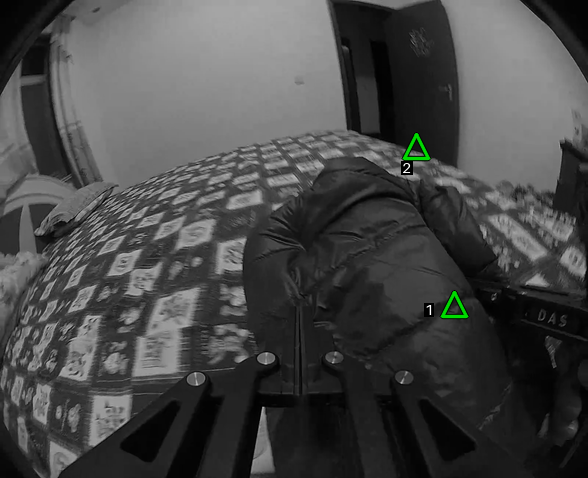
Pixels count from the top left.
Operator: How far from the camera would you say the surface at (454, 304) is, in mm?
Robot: approximately 106 mm
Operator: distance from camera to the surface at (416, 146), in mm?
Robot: approximately 2086 mm
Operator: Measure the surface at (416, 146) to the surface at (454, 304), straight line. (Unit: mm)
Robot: approximately 2664 mm
